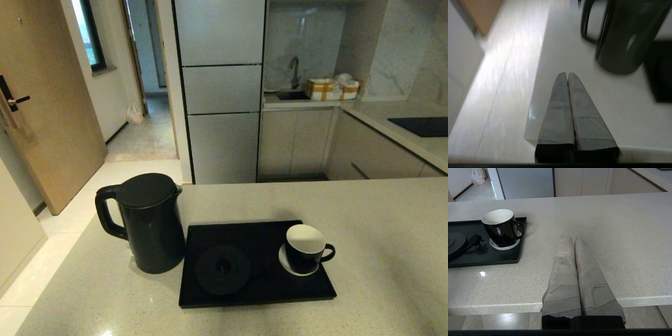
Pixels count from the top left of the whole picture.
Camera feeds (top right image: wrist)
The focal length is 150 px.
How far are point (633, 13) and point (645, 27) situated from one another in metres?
0.04

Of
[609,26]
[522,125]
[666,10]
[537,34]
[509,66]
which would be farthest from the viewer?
[537,34]

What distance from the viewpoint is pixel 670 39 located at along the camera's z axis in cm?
53.0

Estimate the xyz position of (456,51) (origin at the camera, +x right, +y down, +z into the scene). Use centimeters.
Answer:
(-99.0, -31.3, 140.5)

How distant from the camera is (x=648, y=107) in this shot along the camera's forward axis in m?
0.41

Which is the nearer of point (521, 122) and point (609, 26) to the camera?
point (609, 26)

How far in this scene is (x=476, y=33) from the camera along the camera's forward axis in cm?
199.9

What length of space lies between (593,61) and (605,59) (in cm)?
6.8

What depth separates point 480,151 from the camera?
1229 mm

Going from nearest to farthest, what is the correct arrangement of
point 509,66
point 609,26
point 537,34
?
point 609,26 → point 509,66 → point 537,34

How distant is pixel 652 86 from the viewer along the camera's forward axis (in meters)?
0.43

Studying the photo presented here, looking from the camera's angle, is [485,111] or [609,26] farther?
[485,111]

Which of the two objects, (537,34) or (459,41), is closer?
(459,41)

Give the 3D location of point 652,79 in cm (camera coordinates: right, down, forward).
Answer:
(26.6, -1.4, 44.6)

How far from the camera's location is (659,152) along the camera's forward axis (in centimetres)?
36.2

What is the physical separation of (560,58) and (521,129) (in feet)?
3.13

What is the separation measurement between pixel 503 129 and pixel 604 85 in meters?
1.13

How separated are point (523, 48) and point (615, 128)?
65.18 inches

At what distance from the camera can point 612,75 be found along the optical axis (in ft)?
1.56

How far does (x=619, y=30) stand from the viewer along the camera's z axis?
0.36 m

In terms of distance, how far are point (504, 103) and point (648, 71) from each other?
50.64 inches

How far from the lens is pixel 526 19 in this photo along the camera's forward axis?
2203mm

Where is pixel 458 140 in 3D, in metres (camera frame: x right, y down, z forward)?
(-0.912, 0.506, 1.301)
